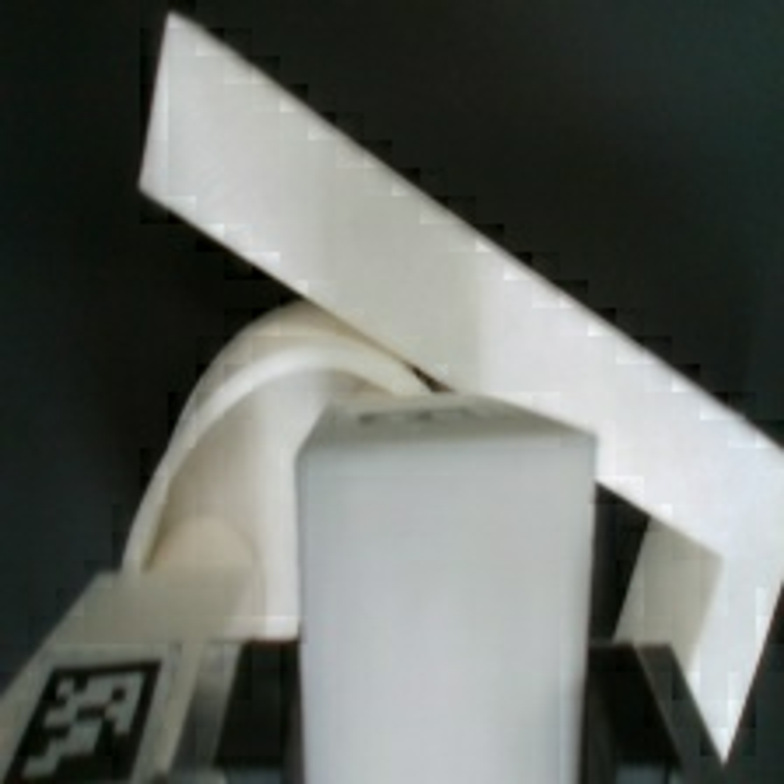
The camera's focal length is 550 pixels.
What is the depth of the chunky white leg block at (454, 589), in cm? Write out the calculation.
Physical size ≈ 3.7 cm
Endpoints: (306, 589), (589, 589)
Size in the image = 589 − 306 = 283 px
Depth = focal length × physical size / size in the image = 550 × 3.7 / 283 = 7.2 cm
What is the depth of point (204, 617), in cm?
11.1
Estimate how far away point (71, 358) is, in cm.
14.5
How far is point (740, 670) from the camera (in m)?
0.154
